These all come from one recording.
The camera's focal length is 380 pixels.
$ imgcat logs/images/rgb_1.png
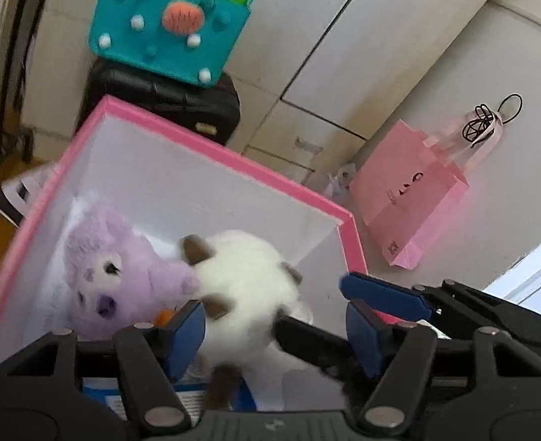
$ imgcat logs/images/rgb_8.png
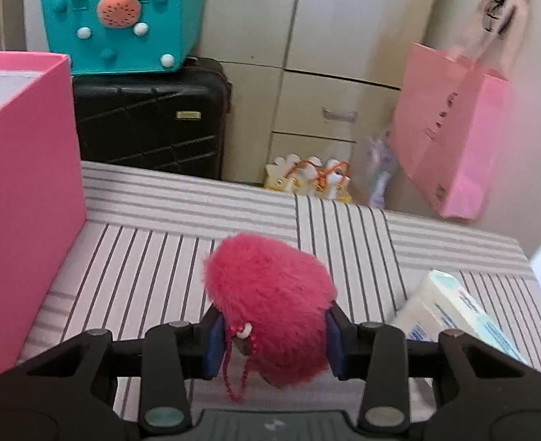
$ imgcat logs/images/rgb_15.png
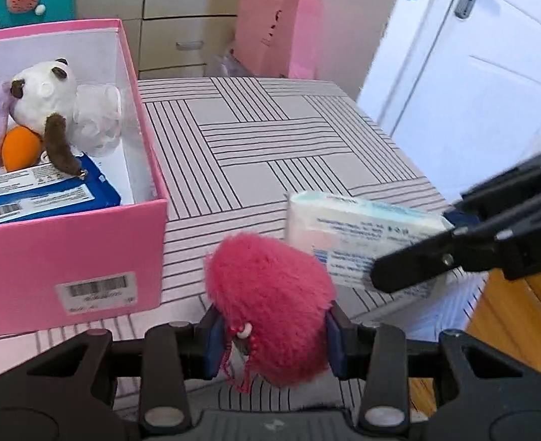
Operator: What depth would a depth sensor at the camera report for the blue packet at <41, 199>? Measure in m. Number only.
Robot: 0.264
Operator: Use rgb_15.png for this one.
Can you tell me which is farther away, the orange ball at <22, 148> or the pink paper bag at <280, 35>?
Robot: pink paper bag
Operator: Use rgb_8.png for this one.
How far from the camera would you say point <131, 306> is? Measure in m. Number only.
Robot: 0.191
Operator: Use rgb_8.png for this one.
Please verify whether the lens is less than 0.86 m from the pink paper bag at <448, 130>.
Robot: yes
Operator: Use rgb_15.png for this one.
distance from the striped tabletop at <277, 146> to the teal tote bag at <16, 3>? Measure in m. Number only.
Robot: 0.710
